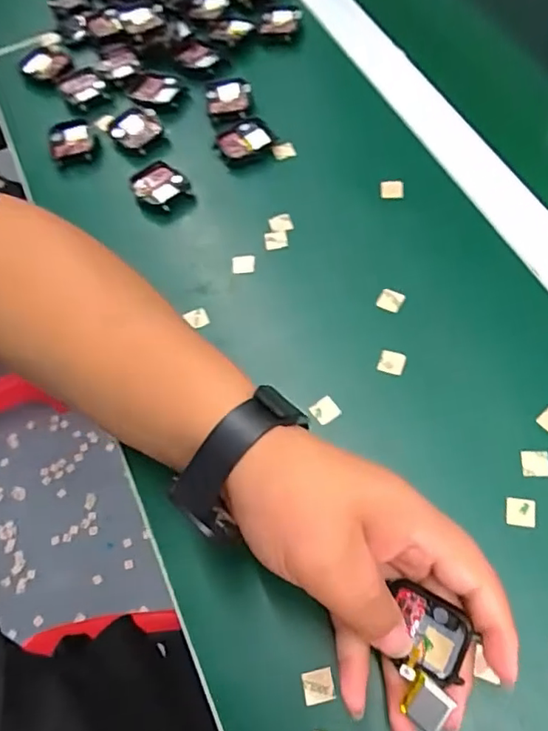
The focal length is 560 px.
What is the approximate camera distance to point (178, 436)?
0.292 metres

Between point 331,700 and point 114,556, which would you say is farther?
point 114,556

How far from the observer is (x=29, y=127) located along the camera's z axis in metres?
0.525

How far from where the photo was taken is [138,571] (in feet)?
3.491

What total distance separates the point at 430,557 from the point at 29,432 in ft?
3.771

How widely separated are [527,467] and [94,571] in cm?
96.1

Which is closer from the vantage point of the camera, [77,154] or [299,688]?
[299,688]

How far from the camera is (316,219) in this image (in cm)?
43.5

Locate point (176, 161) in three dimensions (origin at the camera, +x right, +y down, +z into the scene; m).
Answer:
(-0.073, -0.160, 0.492)

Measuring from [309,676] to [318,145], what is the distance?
0.387 meters

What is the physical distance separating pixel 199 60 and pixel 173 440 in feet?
1.290

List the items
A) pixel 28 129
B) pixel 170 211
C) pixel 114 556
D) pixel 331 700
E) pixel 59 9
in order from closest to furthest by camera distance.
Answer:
pixel 331 700, pixel 170 211, pixel 28 129, pixel 59 9, pixel 114 556

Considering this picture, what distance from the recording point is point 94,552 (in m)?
1.095

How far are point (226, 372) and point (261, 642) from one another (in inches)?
5.72

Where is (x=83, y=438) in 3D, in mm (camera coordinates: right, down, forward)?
(-379, 164, 1214)

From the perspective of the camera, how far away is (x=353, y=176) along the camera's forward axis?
0.443 m

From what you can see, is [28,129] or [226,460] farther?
[28,129]

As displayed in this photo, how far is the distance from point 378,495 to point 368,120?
34.5cm

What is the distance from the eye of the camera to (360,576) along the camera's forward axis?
22.0 centimetres

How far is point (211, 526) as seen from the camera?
26.3 cm

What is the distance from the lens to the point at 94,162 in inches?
19.74

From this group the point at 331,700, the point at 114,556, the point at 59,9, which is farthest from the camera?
the point at 114,556

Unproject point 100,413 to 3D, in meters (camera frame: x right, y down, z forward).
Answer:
(-0.090, 0.029, 0.316)
